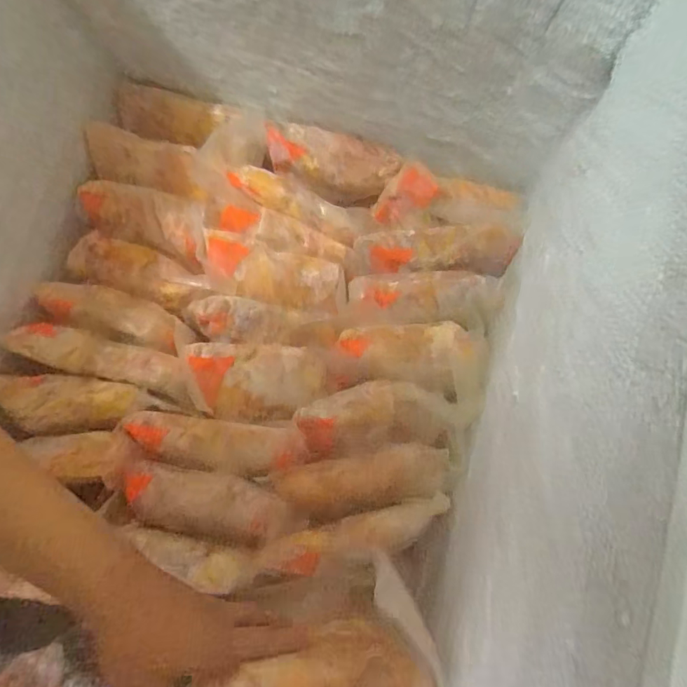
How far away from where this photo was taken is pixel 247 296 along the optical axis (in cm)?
58.9

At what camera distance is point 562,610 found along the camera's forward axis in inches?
9.08

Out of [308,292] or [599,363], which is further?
[308,292]

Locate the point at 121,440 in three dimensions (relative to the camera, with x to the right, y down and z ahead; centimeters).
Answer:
(-24.8, 10.8, 54.6)

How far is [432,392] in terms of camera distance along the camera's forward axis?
1.719 ft

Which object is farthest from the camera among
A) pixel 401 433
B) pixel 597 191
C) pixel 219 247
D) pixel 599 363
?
pixel 219 247

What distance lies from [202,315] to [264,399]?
0.12 m

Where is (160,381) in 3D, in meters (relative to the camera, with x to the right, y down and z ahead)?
(-0.199, 0.041, 0.533)

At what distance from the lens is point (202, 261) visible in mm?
575

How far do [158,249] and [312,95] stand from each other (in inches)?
9.99

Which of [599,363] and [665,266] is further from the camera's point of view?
[599,363]

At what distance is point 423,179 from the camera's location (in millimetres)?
552

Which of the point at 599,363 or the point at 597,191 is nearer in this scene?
the point at 599,363

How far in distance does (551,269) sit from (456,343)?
0.15 m

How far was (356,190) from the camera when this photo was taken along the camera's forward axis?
1.990ft

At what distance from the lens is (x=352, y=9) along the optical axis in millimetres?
400

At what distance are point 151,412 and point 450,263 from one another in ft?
1.25

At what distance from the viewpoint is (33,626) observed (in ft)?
1.76

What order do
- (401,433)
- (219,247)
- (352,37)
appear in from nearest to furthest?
(352,37) < (401,433) < (219,247)

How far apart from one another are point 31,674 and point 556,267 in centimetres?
64.5

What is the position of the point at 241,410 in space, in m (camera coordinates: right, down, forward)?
(-0.115, 0.076, 0.549)

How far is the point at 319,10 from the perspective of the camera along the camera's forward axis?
1.361ft

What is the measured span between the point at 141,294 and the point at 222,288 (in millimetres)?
95
